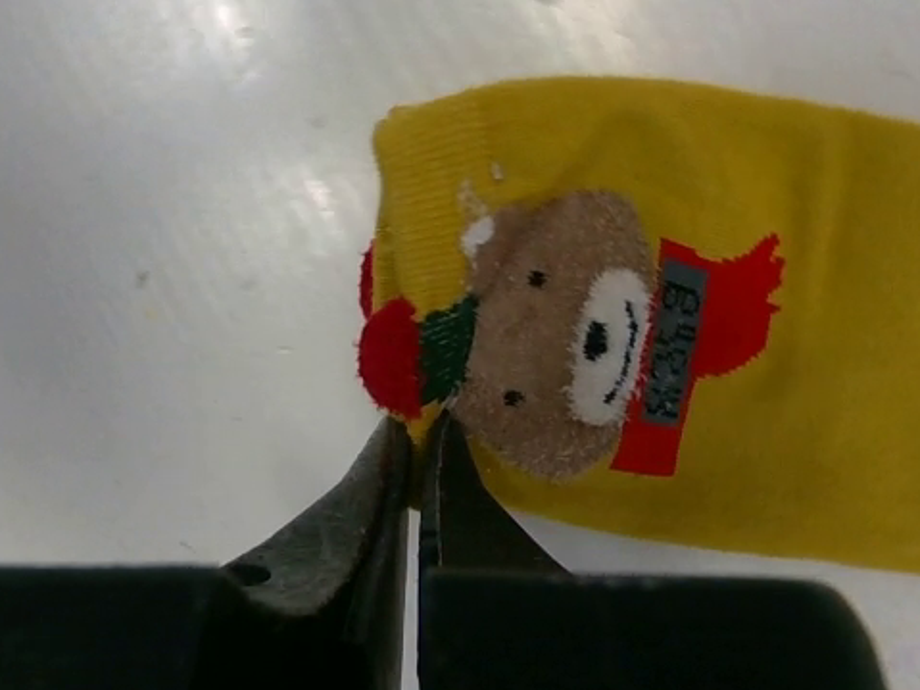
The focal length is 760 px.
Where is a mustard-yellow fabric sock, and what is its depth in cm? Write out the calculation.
Position in the image: (709, 318)
Endpoints: (687, 542), (748, 94)
Size in the image = sqrt((748 - 687)**2 + (542 - 94)**2) = 452 px
Real size ~ 8.3 cm
Distance from the camera = focal length * real size / size in the image = 760 * 8.3 / 452 = 14.0 cm
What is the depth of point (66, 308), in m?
0.161
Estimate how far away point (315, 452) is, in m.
0.160
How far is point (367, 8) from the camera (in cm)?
13.8
